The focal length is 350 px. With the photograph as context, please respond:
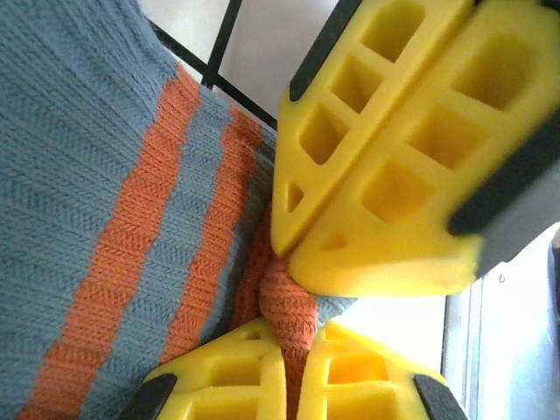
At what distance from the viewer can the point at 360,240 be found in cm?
6.5

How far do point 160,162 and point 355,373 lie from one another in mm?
61

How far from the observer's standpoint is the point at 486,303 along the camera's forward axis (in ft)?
0.930

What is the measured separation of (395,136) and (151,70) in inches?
2.09

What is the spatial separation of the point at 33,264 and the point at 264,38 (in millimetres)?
97

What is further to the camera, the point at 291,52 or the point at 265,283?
the point at 291,52

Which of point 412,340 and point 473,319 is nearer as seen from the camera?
point 412,340

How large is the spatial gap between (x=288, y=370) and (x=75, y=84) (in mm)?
69

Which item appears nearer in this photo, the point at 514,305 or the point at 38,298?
the point at 38,298

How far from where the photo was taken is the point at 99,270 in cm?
6.8

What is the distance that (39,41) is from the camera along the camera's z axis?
0.200 feet

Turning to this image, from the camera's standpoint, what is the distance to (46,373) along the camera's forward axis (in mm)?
62

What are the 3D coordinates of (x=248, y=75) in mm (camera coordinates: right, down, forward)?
(-10, -44, 112)

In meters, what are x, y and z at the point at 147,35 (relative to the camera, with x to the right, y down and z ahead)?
(-0.028, -0.038, 0.073)

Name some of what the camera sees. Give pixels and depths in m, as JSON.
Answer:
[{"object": "sock", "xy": [96, 175], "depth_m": 0.068}]

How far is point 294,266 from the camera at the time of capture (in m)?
0.075

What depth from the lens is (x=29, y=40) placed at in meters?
0.060

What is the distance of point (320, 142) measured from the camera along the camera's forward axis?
0.265 ft
